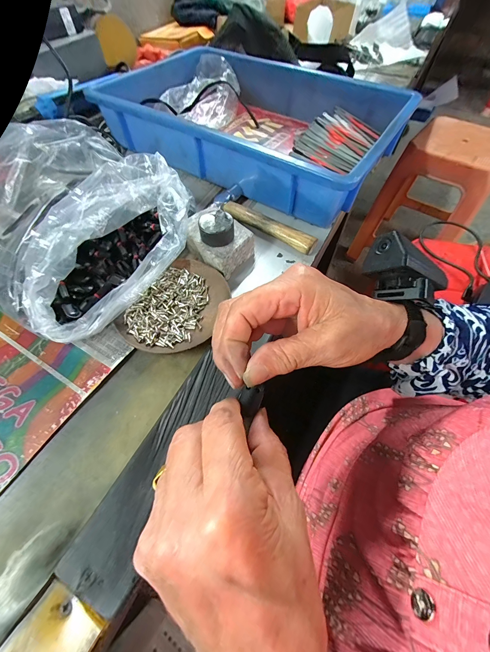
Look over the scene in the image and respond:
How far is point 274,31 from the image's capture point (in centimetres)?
51.4

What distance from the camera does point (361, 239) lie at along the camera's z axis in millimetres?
1159

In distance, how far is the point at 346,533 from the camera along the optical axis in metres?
0.207

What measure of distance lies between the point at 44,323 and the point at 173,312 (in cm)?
10.9

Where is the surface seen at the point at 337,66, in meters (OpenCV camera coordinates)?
(0.208, -0.587, 0.610)

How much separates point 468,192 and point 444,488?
3.525 ft

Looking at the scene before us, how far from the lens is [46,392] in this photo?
0.237m

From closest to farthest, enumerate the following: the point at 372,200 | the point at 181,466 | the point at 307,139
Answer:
1. the point at 181,466
2. the point at 307,139
3. the point at 372,200

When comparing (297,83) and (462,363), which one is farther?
(297,83)

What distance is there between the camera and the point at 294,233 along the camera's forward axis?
0.329 meters

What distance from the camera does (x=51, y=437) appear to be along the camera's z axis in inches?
8.57

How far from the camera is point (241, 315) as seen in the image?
156 mm

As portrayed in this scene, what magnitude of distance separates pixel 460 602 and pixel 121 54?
0.846 meters

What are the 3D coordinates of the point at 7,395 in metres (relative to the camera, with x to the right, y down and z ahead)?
(-0.208, 0.061, 0.237)

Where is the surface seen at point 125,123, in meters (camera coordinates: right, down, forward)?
(-0.180, -0.306, 0.408)

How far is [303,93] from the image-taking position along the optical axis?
47.7cm

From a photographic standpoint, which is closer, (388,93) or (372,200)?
(388,93)

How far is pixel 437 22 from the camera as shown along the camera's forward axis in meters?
0.902

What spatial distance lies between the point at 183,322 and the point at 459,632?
10.20 inches

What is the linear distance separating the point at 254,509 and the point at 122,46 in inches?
30.56

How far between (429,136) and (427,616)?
117.1 cm

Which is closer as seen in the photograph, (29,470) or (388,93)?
(29,470)

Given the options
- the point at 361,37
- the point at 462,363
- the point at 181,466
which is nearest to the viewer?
the point at 181,466
